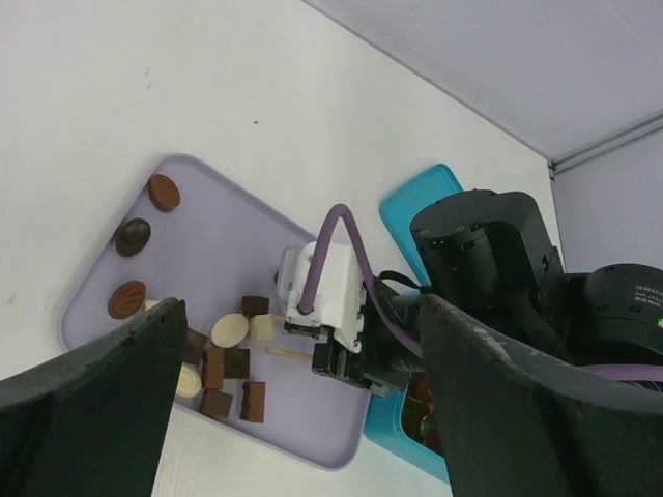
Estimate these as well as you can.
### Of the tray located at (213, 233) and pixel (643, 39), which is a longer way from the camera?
The farther one is pixel (643, 39).

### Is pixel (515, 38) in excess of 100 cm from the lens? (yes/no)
No.

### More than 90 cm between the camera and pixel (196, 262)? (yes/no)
No.

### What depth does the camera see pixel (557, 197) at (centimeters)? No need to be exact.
Roughly 99 cm from the viewpoint.

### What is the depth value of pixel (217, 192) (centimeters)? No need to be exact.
The depth is 45 cm.

